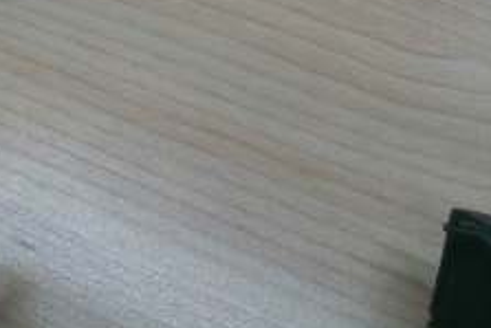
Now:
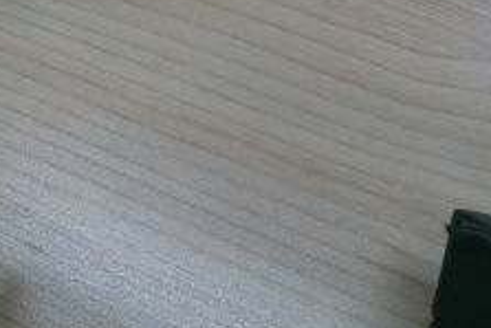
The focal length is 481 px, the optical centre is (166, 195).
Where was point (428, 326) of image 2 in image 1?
[422, 325]
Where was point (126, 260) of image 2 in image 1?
[118, 258]
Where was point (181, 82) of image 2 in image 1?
[175, 81]
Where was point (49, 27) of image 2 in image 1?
[44, 26]
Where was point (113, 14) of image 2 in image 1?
[107, 13]
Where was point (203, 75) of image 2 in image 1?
[197, 75]
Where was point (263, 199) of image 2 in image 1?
[254, 197]
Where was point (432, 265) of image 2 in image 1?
[423, 263]
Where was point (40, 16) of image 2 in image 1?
[35, 16]
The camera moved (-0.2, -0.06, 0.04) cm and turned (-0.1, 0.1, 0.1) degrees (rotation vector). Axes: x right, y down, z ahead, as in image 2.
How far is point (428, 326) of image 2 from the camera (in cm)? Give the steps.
In image 1: (422, 325)
Lens distortion: small
Without the rotation = (422, 325) rotated by (0.1, -0.1, -0.1) degrees = (421, 324)
Shift in x = 421 - 428 = -7 px, too small to triangulate
Depth by eye ≈ 9.5 cm
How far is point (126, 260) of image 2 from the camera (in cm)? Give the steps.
In image 1: (118, 258)
Lens distortion: small
Without the rotation = (118, 258) rotated by (0.1, -0.1, -0.1) degrees = (117, 257)
Shift in x = 117 - 126 = -9 px, too small to triangulate
Depth by eye ≈ 10.2 cm
